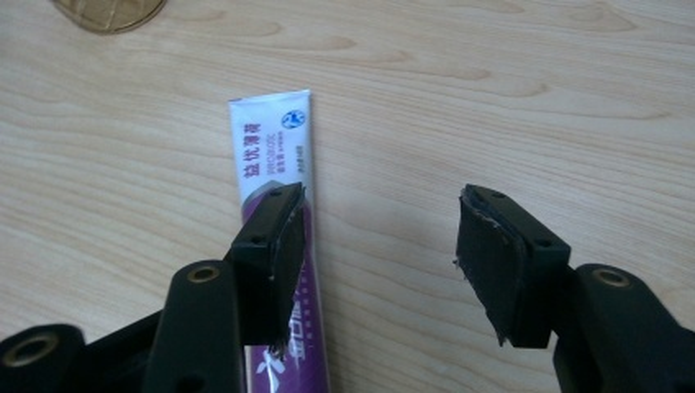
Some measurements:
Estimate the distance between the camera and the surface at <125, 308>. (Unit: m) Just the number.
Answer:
0.168
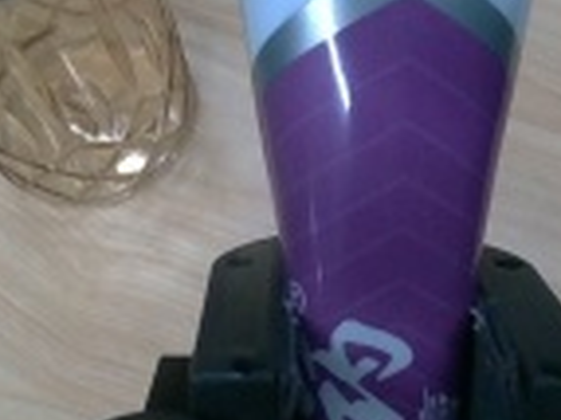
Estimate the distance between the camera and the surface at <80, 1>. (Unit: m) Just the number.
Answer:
0.201
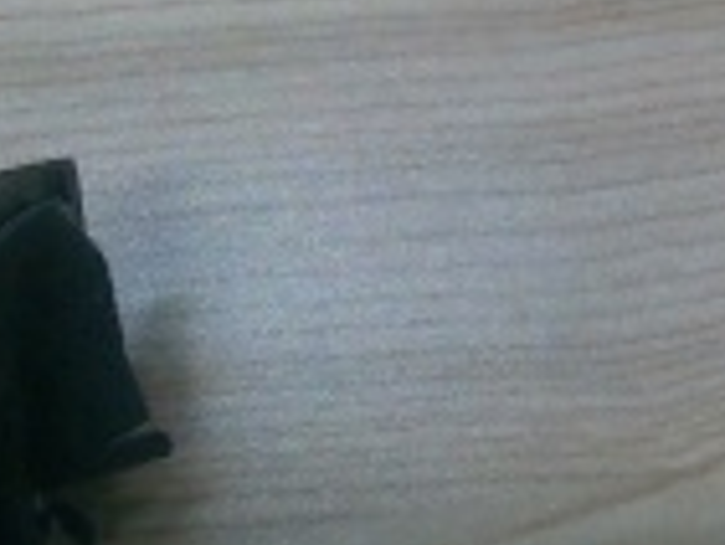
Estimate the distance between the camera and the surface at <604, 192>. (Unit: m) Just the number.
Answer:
0.105
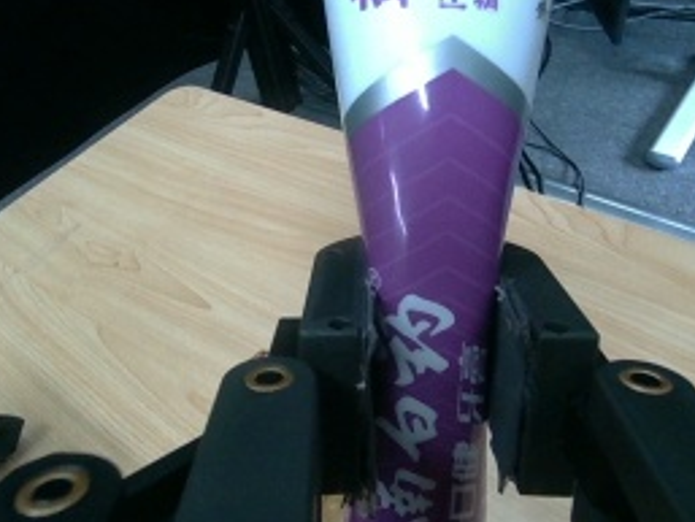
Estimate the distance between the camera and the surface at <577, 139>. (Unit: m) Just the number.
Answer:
1.394
